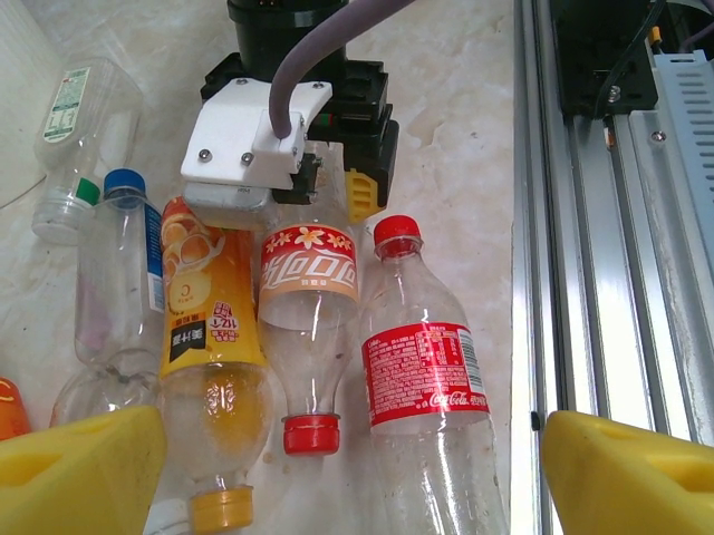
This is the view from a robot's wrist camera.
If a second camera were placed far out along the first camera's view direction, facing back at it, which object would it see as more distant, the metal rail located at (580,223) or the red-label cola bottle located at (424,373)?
the red-label cola bottle

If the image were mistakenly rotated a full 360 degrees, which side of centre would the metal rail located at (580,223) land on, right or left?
right

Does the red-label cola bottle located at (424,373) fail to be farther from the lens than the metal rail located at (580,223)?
yes

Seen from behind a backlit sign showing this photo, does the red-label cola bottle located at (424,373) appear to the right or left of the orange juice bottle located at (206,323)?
left

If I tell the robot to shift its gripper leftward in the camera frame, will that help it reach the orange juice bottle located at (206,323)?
yes

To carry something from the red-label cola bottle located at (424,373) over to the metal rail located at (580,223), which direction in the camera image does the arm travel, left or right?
right

